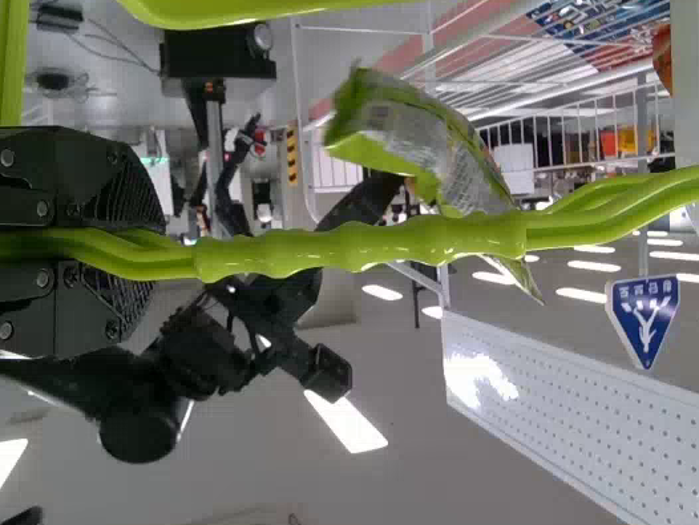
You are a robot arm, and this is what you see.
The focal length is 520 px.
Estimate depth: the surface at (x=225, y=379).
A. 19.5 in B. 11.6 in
A
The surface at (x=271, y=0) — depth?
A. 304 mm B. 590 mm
A
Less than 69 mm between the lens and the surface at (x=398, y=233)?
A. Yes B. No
B
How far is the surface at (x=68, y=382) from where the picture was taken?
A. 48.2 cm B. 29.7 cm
A
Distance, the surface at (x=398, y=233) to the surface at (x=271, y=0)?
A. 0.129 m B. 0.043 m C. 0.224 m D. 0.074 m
C
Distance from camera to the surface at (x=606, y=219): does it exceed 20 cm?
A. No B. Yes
A
